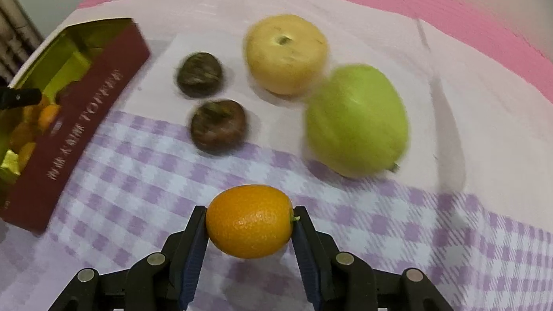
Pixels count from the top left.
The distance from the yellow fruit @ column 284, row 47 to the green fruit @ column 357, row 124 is 8.3 cm.
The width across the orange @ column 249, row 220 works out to 3.9 cm.
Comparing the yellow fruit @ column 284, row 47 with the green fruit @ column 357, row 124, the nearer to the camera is the green fruit.
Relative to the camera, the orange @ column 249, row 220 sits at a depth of 9.9 cm.
